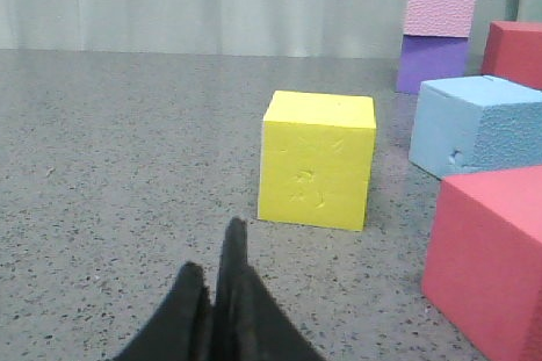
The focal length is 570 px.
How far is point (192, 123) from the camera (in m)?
0.49
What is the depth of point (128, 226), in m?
0.32
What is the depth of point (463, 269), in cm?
23.7
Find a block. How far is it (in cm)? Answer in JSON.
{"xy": [317, 135], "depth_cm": 30.3}
